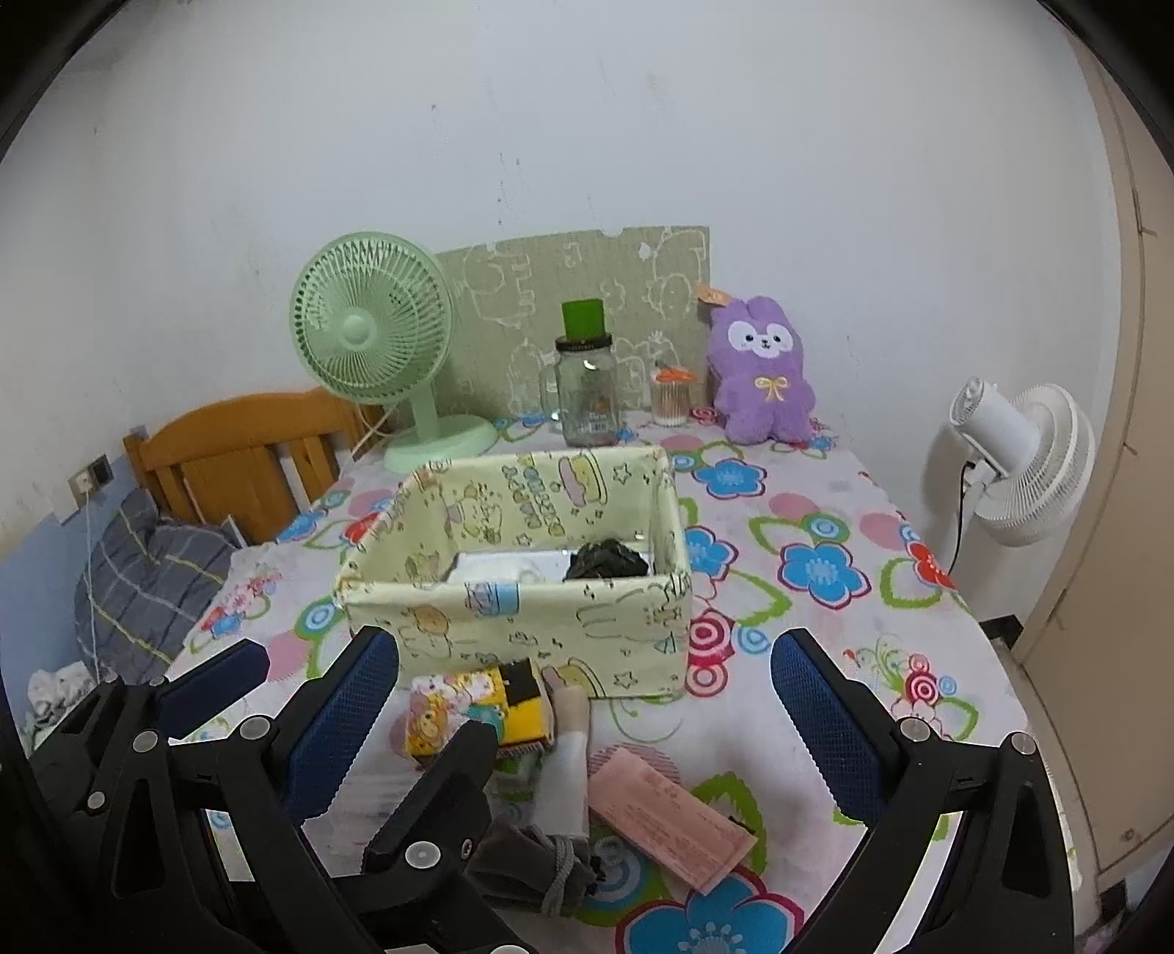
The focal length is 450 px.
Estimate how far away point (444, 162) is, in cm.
51.8
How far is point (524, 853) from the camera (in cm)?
14.0
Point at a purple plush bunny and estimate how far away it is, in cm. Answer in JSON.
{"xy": [764, 375], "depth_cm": 52.6}
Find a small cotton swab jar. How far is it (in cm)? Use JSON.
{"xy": [670, 401], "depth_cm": 60.6}
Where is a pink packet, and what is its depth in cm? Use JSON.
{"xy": [672, 815], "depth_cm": 18.1}
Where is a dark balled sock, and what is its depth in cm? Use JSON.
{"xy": [607, 562], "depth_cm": 30.5}
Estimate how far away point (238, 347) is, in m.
0.68
